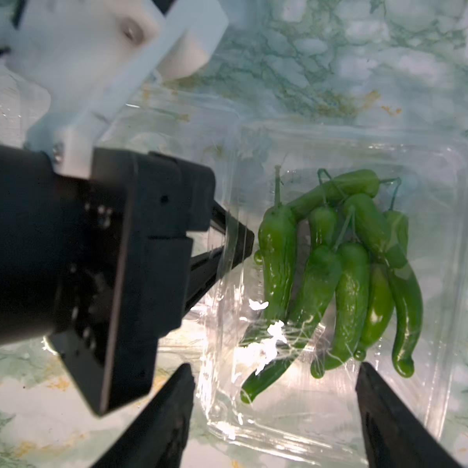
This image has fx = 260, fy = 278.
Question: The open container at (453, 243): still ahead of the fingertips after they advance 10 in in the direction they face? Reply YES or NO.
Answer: NO.

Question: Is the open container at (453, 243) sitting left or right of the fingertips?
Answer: Right.

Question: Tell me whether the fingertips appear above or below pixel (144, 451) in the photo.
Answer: Above.

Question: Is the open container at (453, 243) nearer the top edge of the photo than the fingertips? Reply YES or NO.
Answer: YES.

